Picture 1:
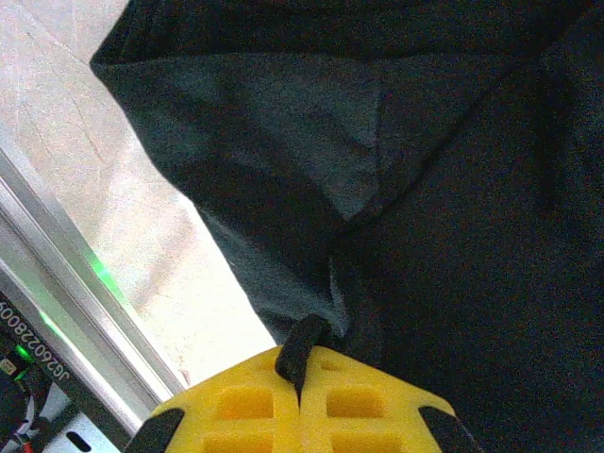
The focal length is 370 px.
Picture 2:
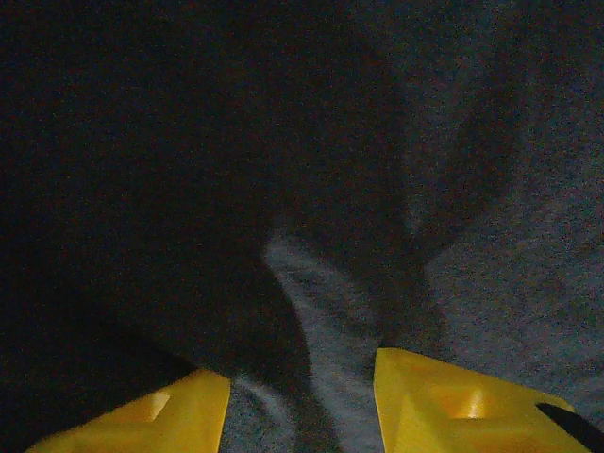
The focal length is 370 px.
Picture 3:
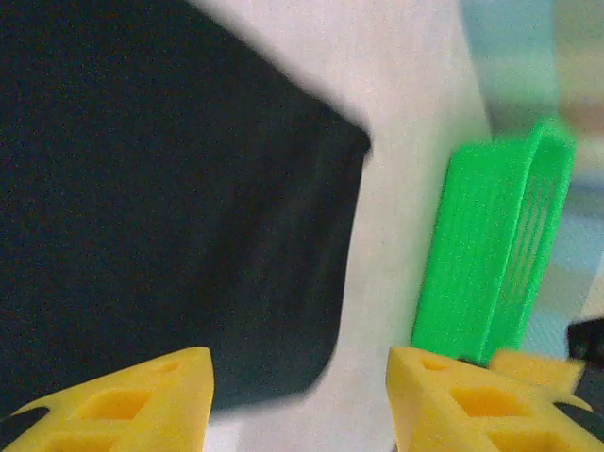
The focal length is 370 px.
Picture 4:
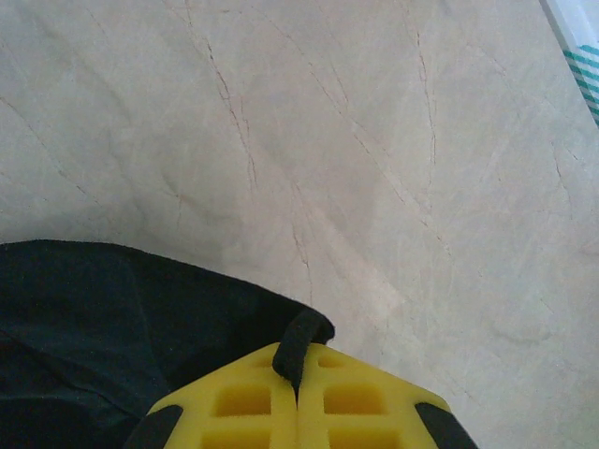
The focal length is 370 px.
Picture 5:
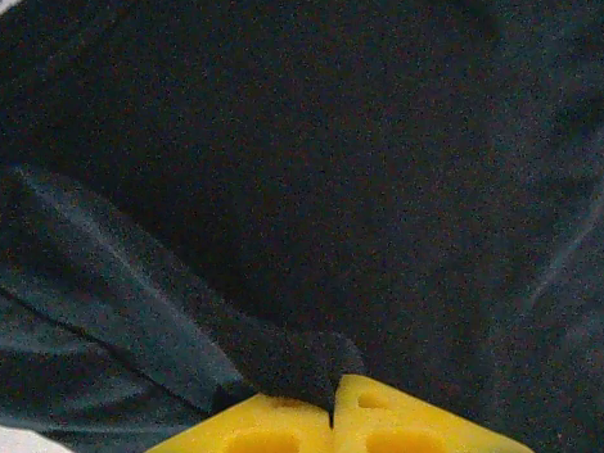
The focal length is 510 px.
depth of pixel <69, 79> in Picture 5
7.5 inches
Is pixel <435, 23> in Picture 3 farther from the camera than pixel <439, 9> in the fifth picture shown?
Yes
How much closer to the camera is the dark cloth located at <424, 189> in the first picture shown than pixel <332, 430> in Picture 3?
11.6 inches
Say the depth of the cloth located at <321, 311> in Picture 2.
3.5 inches
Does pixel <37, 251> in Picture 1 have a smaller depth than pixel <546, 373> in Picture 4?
Yes
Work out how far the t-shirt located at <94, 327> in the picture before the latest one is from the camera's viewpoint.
6.8 inches
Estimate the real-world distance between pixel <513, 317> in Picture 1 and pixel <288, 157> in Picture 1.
4.6 inches
